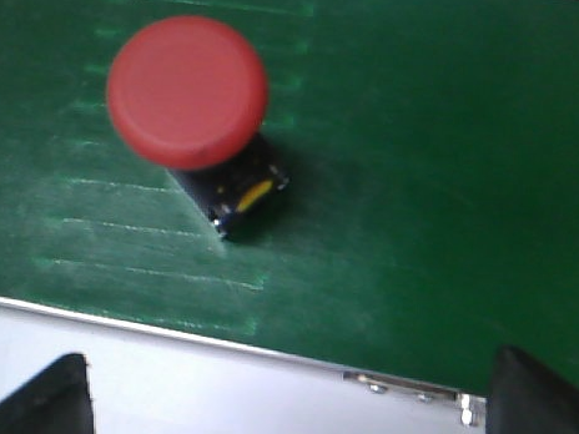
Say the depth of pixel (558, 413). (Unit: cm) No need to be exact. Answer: roughly 9 cm
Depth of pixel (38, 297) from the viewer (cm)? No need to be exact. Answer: roughly 21 cm
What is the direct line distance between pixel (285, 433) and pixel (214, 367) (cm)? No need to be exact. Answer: roughly 4 cm
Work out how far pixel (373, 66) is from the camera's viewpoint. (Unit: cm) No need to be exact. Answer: roughly 23 cm
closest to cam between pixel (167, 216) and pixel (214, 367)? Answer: pixel (167, 216)
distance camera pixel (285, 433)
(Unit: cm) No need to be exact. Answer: roughly 26 cm
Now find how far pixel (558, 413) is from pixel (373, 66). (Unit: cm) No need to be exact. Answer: roughly 16 cm
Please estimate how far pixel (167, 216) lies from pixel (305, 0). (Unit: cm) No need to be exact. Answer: roughly 10 cm
